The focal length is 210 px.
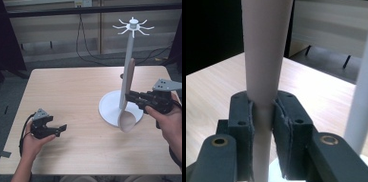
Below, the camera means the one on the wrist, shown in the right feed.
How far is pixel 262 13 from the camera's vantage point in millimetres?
69

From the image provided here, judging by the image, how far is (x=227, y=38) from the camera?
1512 millimetres

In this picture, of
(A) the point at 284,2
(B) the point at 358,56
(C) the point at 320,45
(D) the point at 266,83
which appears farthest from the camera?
(C) the point at 320,45

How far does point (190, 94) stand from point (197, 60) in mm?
942

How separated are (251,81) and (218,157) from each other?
38mm

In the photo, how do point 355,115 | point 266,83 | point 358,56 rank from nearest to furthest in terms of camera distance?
point 266,83 → point 355,115 → point 358,56

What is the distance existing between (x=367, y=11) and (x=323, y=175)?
1644 millimetres

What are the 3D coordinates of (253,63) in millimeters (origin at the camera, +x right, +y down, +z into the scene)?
(-10, -11, 83)

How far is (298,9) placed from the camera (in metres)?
1.811

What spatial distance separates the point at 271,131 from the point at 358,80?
0.305 feet

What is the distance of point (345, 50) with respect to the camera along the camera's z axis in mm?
1724

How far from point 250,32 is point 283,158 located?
52 millimetres

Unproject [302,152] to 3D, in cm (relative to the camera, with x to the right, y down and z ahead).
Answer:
(0.9, 2.3, 8.1)

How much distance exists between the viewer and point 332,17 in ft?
5.494

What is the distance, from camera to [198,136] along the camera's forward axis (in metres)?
0.395

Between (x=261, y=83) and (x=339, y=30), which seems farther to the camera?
(x=339, y=30)

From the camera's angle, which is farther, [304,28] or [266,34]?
[304,28]

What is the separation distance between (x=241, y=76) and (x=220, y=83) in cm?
6.5

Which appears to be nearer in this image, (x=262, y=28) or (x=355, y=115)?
(x=262, y=28)

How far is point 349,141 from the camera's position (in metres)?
0.202

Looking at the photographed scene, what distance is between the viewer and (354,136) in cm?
19.7

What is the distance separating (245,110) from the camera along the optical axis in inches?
3.37

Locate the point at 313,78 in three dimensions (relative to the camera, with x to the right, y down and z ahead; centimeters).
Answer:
(9.4, -3.3, 58.1)
